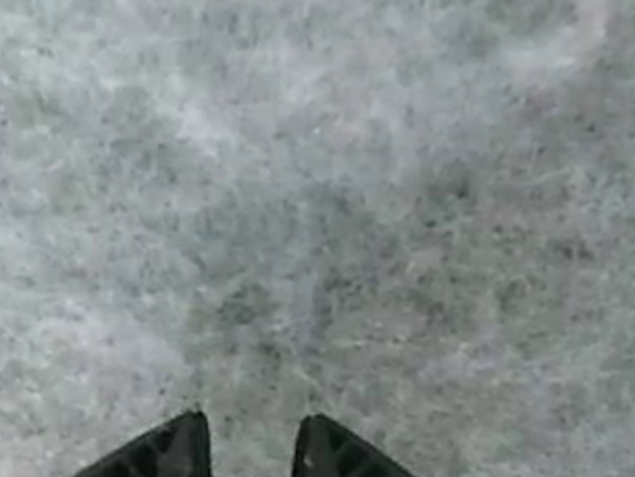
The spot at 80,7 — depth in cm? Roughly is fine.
13cm.

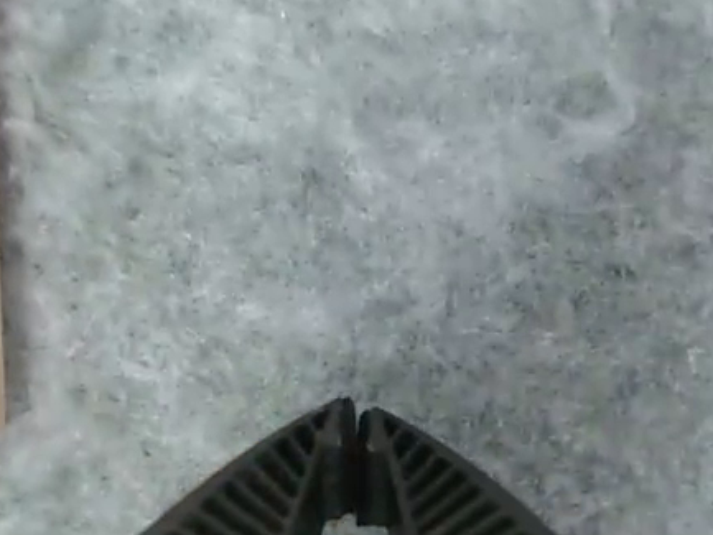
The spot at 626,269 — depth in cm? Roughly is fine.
15cm.

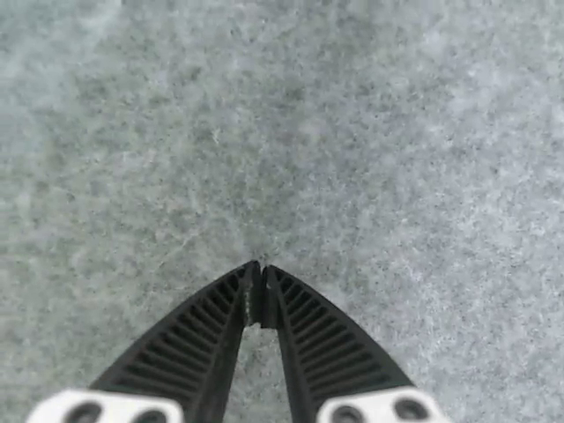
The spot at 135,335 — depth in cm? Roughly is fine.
13cm.

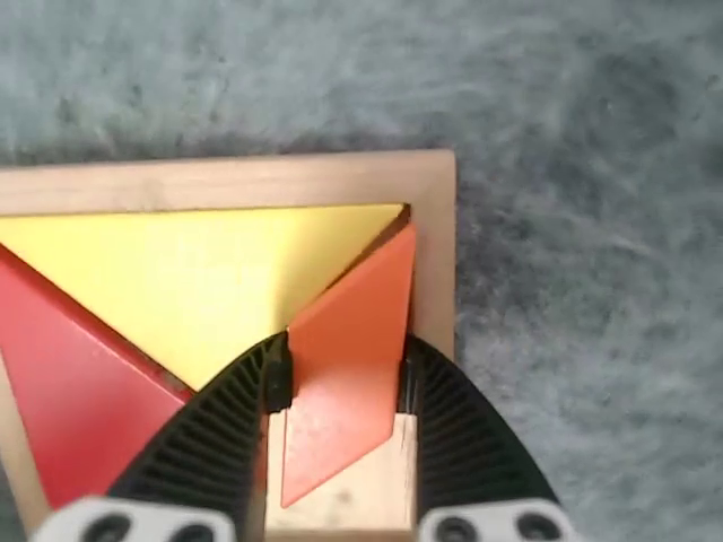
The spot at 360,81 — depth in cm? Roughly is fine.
11cm.

